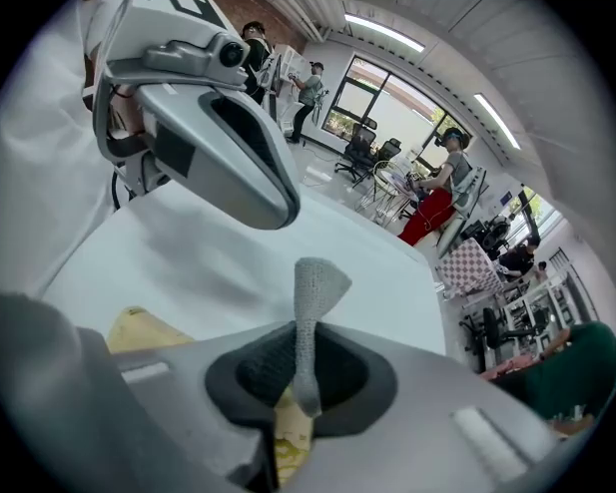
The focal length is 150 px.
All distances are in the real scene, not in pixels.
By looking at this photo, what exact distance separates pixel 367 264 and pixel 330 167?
311.9 centimetres

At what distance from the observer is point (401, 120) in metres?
2.584

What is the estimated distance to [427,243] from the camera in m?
2.485

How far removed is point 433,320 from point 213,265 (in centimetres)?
39.6

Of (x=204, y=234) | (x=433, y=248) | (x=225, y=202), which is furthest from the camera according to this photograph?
(x=433, y=248)

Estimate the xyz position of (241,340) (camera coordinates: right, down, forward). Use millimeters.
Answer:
(-35, 50, 67)

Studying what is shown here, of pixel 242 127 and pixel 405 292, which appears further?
pixel 405 292

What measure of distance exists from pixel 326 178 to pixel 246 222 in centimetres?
271.6

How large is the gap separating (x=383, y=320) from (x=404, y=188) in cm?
169.4

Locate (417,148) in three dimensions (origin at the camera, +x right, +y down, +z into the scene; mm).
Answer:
(2487, -2220, 2596)

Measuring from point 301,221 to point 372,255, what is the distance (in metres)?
0.153

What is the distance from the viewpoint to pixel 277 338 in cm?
7.6

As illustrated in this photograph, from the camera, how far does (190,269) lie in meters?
0.147

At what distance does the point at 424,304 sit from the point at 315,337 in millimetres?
290

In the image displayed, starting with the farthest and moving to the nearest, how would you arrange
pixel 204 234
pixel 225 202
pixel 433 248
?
pixel 433 248, pixel 204 234, pixel 225 202

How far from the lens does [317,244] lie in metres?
0.246

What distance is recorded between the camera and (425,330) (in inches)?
8.39

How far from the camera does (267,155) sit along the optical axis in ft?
0.273

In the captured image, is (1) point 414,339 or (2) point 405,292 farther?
(2) point 405,292

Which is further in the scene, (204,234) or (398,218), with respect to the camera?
(398,218)

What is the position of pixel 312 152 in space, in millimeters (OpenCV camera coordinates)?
(120, -2164, 3112)

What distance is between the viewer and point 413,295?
10.06 inches

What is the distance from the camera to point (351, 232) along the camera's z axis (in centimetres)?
29.8
